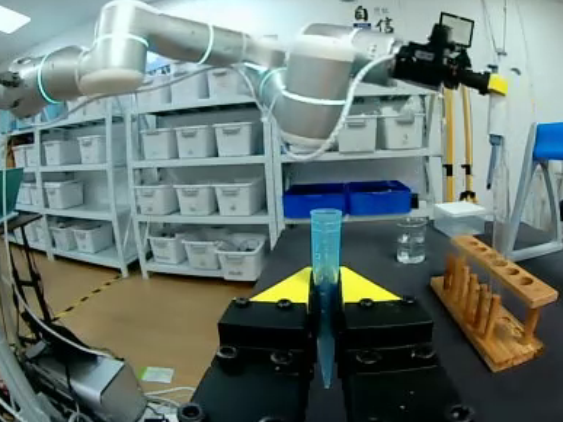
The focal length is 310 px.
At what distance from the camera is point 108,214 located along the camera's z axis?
237.3cm

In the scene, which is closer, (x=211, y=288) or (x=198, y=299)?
(x=198, y=299)

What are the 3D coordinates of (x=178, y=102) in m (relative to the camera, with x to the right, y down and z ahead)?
(-0.779, -0.757, 2.063)

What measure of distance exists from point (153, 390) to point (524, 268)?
4.717 feet

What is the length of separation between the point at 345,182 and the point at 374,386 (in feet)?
8.327

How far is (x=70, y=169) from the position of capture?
92.01 inches

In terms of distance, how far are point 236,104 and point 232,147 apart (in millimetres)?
308

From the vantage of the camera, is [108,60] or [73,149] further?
[73,149]

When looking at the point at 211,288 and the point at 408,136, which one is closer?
the point at 408,136

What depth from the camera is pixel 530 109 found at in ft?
6.925

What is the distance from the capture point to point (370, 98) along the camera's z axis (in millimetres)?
2036

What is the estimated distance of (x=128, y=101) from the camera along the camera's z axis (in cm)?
215.6

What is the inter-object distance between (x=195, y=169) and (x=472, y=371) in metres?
2.666

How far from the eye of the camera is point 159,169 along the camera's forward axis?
107.73 inches

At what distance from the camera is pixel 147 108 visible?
2.129 m

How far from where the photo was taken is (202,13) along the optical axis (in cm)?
243.3

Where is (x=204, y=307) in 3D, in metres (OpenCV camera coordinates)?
(-0.521, 0.650, 1.935)
